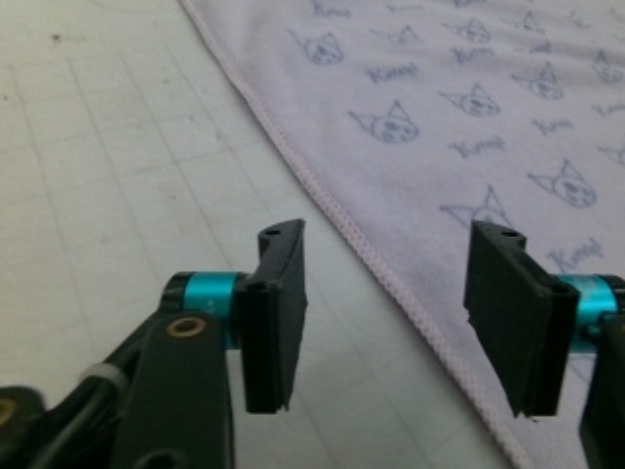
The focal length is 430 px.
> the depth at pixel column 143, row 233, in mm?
About 134 millimeters.
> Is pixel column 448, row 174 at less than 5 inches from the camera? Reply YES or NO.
NO
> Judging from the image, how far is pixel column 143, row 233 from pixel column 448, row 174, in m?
Best guess: 0.117 meters.
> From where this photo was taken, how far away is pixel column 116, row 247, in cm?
Depth: 13.0 centimeters.
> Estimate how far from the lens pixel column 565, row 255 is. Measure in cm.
The depth is 15.5 centimeters.
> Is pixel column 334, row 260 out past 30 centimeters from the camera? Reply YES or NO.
NO
